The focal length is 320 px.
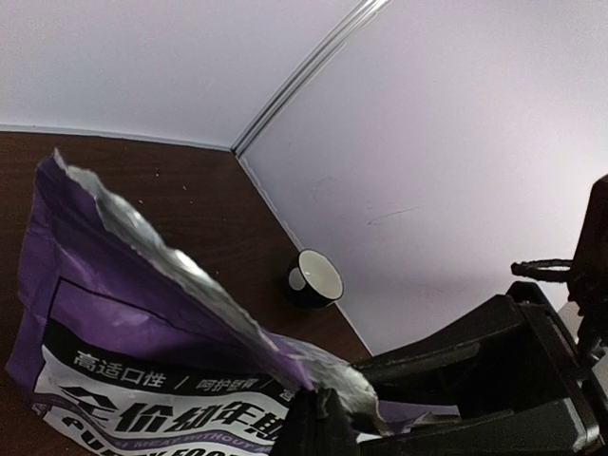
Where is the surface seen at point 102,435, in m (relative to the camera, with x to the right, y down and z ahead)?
(-0.108, 0.102, 0.118)

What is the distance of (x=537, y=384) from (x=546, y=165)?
0.575 metres

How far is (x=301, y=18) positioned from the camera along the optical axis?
0.572m

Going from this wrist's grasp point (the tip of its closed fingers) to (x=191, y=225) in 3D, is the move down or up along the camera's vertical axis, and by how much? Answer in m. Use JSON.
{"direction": "up", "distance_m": 0.074}

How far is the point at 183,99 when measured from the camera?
577 millimetres

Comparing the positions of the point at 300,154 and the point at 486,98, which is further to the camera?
the point at 300,154

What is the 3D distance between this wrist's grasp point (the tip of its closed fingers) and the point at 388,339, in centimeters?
64.8

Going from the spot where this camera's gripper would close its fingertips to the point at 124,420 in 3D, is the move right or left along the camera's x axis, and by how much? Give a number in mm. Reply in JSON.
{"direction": "left", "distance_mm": 90}

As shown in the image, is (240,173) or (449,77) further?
(240,173)

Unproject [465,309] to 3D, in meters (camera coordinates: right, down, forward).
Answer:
(0.320, 0.148, 0.602)

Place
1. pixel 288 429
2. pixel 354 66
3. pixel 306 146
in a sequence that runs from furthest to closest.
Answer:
pixel 306 146
pixel 354 66
pixel 288 429

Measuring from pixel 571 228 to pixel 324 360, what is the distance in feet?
2.093

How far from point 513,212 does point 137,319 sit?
2.102ft

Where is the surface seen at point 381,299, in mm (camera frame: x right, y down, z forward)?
(155, 138, 692)

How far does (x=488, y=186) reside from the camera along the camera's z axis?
0.559 metres

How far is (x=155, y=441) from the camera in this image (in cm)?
13.4

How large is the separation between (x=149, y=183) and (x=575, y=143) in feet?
2.631

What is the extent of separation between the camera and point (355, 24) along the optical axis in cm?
63.9

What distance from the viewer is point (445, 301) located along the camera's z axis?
0.623m

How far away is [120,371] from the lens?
9.9 centimetres

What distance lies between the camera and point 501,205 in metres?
0.550

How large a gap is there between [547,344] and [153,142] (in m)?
0.678

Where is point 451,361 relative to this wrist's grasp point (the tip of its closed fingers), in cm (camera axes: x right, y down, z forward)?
(5.3, -0.5, 1.7)

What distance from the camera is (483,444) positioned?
7.1 cm

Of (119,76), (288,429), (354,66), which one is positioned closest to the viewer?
(288,429)

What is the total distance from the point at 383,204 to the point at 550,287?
1.298 ft

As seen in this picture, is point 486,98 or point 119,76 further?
point 486,98
